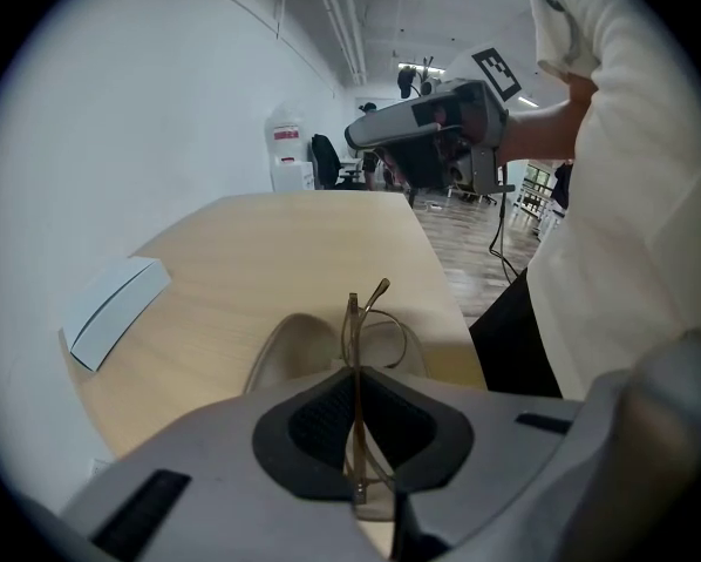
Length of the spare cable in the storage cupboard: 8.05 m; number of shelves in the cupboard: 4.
Operator: closer one? point (454,212) / the pale wooden counter located at (291,238)
Robot: pale wooden counter located at (291,238)
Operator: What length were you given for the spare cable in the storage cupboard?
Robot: The spare cable's length was given as 8.05 m.
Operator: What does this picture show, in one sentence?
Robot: It shows a gripper holding a pair of glasses over a pale wooden table, with a person in white holding another device to the right.
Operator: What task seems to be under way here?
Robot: A pair of glasses seems to be getting picked up or put down with the gripper at the table.
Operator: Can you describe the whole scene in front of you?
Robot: My gripper's jaws are around a pair of thin-framed glasses above a pale wooden table, with a light-coloured, rounded object just beyond them and a pale blue box near the wall on the left. On the right, a person in a white top holds up a grey and black device with a black-and-white square marker by it. Behind them is a room with white walls, a black office chair, a water dispenser and a wood-look floor.
